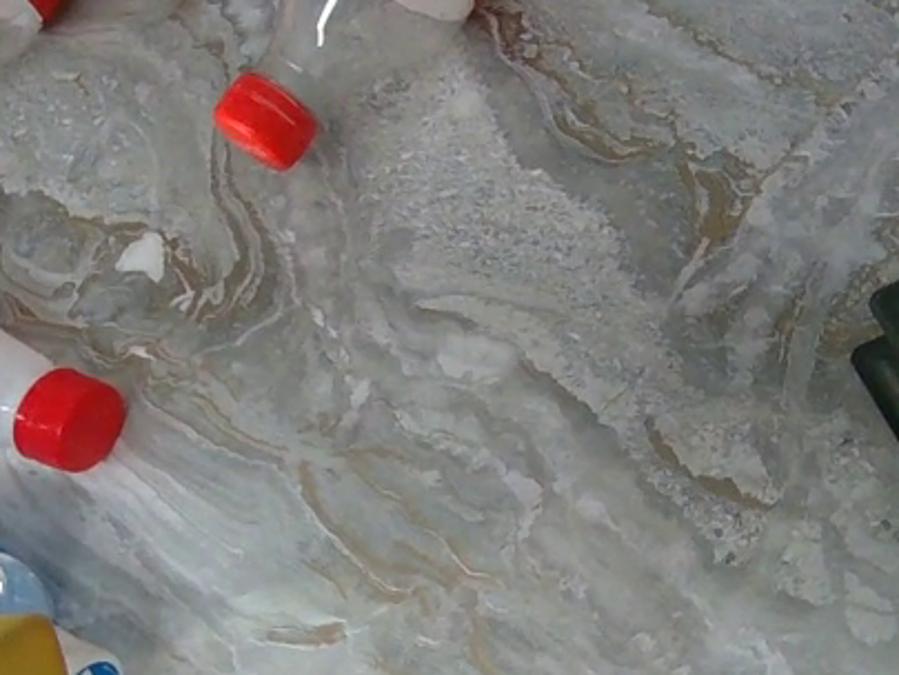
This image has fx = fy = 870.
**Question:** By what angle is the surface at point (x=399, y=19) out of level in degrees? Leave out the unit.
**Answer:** 89

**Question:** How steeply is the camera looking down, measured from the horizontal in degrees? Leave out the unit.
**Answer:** 63

